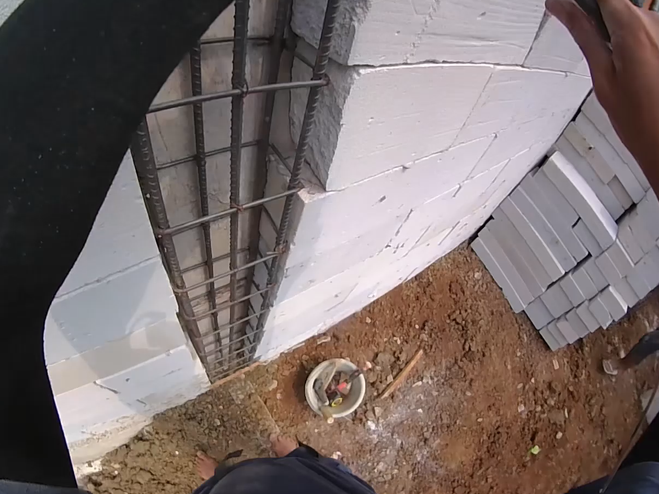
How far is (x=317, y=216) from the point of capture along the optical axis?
51.4 cm

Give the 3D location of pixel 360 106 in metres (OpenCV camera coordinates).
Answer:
(0.040, -0.154, 0.351)

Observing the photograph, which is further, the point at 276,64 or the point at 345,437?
the point at 345,437

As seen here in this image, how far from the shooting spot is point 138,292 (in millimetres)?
388

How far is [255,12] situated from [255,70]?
76 millimetres

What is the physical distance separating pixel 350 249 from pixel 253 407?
922 millimetres

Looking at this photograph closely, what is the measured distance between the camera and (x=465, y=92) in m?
0.466

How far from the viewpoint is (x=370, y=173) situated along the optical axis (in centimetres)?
50.3

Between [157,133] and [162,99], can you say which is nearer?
[162,99]

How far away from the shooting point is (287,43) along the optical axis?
1.047 ft

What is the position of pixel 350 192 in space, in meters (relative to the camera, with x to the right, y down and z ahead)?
(0.033, -0.082, 0.507)

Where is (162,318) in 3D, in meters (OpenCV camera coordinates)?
(-0.264, 0.118, 0.483)

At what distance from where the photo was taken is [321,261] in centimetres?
70.0

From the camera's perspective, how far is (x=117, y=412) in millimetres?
864

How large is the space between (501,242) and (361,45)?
71.28 inches

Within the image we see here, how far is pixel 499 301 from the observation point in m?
1.819

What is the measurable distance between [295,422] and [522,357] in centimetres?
131.3

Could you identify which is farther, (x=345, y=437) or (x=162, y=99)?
(x=345, y=437)

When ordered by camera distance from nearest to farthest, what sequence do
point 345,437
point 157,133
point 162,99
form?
point 162,99 < point 157,133 < point 345,437

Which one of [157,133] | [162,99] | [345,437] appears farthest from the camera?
[345,437]

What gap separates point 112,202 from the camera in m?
0.248

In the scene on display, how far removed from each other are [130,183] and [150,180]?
19 mm

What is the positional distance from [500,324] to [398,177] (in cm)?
157.5
